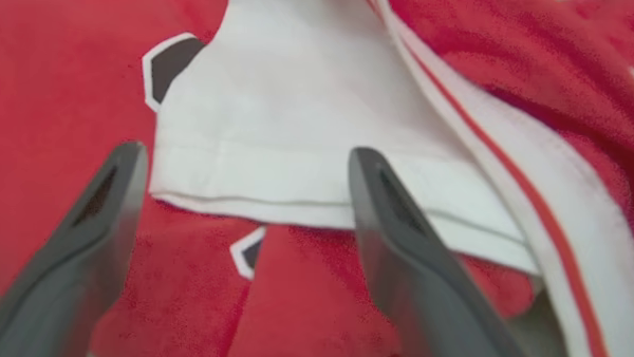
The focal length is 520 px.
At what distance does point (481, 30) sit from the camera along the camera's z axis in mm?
130

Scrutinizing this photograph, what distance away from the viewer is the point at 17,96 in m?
0.16

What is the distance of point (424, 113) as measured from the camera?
0.14 metres

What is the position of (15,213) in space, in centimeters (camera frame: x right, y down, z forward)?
(-7.7, 0.9, 12.5)

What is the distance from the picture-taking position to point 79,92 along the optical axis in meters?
0.16

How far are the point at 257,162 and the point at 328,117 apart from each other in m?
0.02

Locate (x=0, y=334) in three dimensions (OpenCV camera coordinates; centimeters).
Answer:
(-4.1, 2.0, 6.4)

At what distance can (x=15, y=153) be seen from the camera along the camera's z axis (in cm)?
14.2

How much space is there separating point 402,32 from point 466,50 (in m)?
0.02

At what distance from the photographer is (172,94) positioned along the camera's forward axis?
0.15 m

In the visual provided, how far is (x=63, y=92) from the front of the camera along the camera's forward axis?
6.23 inches

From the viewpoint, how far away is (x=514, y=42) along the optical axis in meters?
0.13

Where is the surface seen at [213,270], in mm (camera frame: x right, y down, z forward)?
(-24, 21, 122)

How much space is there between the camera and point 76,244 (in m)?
0.08
